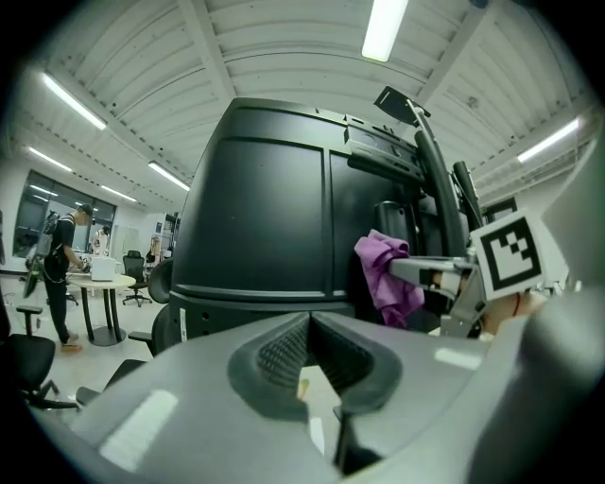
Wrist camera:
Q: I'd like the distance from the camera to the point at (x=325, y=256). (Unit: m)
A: 0.253 m
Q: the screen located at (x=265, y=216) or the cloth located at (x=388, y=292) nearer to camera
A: the cloth
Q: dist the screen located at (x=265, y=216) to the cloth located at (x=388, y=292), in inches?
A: 9.0 in
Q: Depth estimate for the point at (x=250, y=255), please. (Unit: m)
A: 0.228 m
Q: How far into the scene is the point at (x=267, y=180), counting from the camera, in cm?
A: 25.9 cm
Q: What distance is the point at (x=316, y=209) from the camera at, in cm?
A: 26.8 cm
